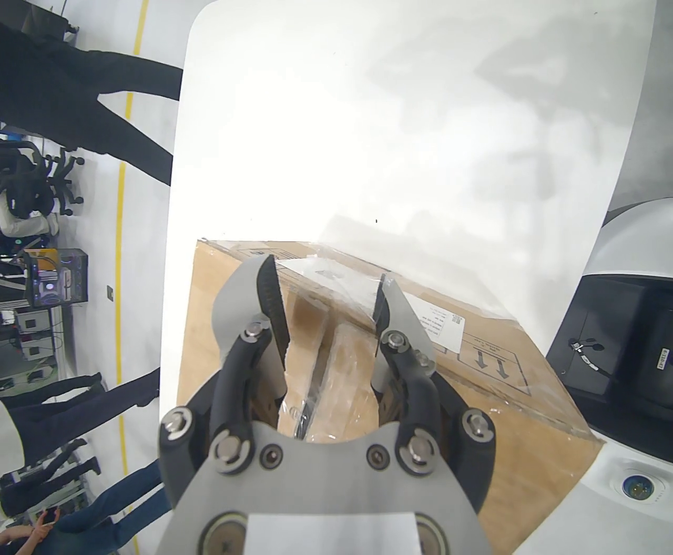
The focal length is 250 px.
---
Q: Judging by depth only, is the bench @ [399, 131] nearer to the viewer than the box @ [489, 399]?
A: Nope
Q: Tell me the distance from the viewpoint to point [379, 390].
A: 9.6 cm
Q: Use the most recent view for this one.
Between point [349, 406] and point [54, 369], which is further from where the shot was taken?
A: Point [54, 369]
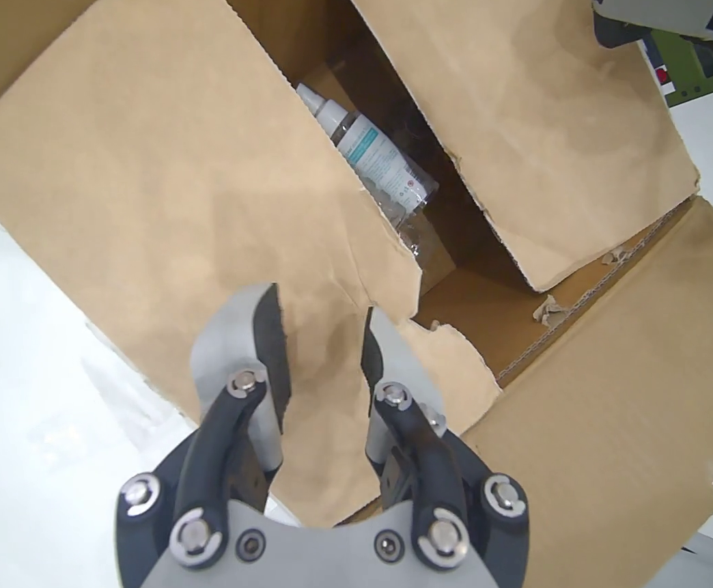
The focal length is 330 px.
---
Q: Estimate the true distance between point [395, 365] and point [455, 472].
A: 3.7 cm
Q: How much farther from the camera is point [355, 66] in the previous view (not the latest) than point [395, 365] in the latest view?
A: 17.4 cm
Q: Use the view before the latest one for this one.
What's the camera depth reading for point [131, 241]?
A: 174.3 cm
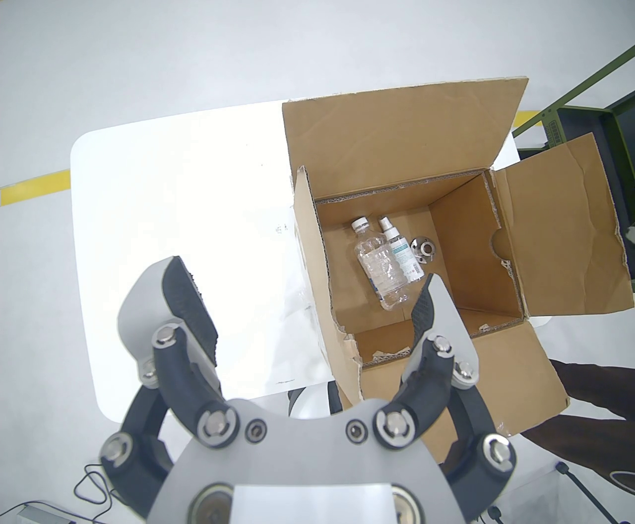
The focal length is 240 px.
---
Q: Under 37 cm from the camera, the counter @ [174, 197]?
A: Nope
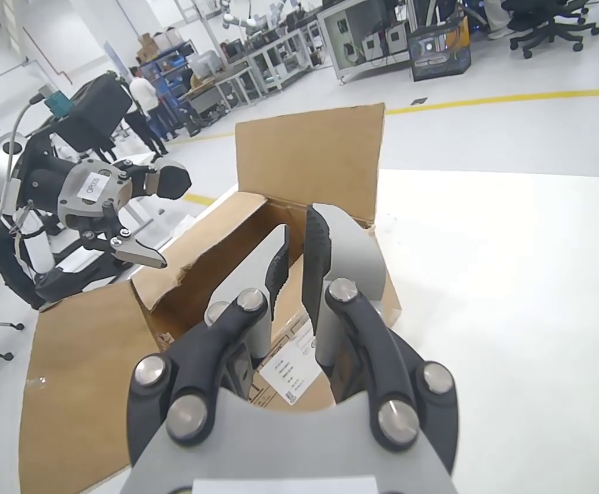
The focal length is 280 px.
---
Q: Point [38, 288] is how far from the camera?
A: 178.4 cm
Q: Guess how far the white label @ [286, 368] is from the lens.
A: 27.3 cm
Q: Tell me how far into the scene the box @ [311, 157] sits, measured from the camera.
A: 33.5 cm
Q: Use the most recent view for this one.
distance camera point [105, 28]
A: 417.3 cm
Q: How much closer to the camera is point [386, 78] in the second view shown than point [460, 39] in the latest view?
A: 182.7 cm
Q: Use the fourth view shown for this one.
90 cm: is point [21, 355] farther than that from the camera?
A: Yep
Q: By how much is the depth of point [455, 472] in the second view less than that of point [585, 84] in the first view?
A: 11.4 cm
